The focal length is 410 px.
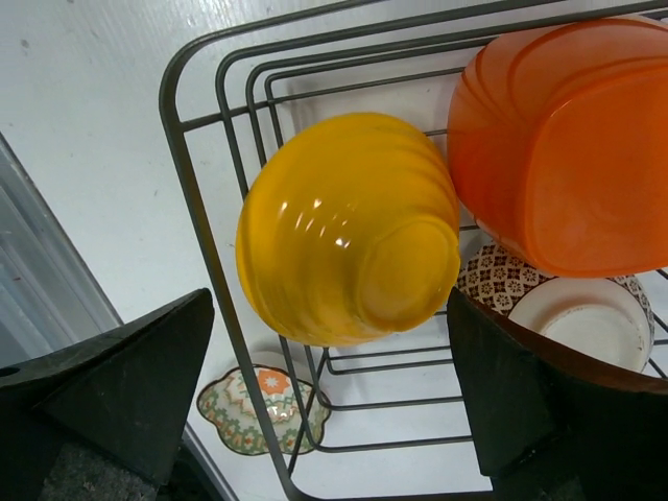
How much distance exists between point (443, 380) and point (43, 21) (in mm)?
357

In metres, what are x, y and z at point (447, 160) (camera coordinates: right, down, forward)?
(0.057, -0.048, 0.222)

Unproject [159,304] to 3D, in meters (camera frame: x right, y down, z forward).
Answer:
(-0.139, 0.042, 0.310)

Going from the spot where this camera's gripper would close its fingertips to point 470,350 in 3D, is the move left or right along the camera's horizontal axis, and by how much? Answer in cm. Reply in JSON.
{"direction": "right", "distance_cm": 4.3}

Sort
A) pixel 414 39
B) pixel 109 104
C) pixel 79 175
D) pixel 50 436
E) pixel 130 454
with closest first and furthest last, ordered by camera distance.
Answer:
1. pixel 50 436
2. pixel 130 454
3. pixel 414 39
4. pixel 109 104
5. pixel 79 175

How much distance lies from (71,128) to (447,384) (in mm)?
326

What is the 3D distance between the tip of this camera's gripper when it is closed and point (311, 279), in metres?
0.013

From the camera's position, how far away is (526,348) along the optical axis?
90 mm

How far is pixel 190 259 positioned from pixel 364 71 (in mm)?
172

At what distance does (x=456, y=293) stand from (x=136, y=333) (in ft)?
0.318

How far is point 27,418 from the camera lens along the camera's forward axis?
6.3 centimetres

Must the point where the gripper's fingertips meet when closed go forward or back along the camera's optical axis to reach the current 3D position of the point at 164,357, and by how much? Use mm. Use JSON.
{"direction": "back", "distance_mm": 39}

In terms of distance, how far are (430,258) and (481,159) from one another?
5.4 cm

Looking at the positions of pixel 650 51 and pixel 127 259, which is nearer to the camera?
pixel 650 51

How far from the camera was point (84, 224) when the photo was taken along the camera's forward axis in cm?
28.0

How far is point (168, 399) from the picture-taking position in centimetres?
11.3

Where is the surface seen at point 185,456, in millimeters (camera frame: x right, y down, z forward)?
(-148, 197, 384)

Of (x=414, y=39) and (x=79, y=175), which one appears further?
(x=79, y=175)

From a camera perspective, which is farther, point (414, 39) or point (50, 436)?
point (414, 39)

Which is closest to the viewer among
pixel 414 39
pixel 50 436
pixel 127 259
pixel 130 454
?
pixel 50 436

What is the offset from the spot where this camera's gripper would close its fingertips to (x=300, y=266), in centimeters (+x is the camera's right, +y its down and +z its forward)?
(-1.1, -1.1, 0.9)

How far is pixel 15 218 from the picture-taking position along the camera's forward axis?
278mm

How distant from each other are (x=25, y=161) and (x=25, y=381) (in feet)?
0.840

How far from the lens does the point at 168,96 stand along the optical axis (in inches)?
5.11

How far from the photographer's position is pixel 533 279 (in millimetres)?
214

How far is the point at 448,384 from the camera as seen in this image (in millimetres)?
337

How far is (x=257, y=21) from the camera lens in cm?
20.1
